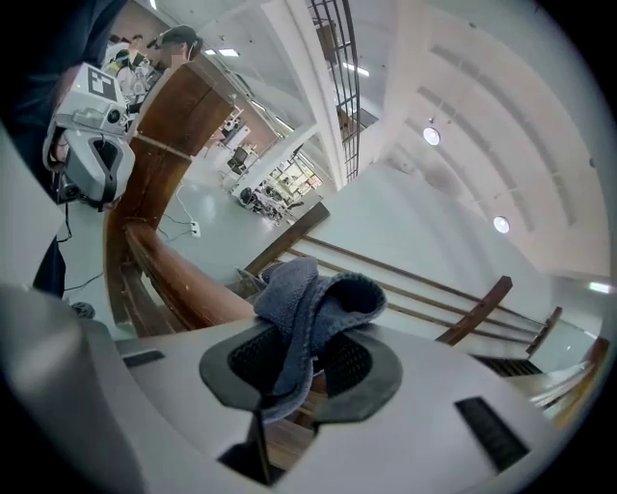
**Question:** depth of the blue-grey cloth at x=310, y=298
**Answer:** ~0.1 m

**Question:** depth of point x=296, y=132
**Answer:** ~2.5 m

**Question:** depth of point x=430, y=278
**Answer:** ~1.2 m

